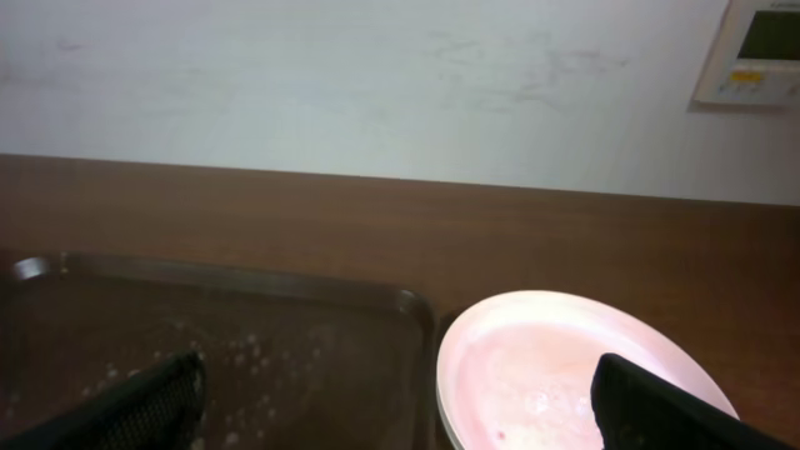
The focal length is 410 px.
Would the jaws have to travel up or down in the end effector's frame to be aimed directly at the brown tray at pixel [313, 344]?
It's down in the gripper's frame.
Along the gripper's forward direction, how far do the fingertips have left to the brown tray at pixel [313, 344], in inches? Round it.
That'd be 7 inches.
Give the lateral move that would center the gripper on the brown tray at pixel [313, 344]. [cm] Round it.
About 7 centimetres left, I think.
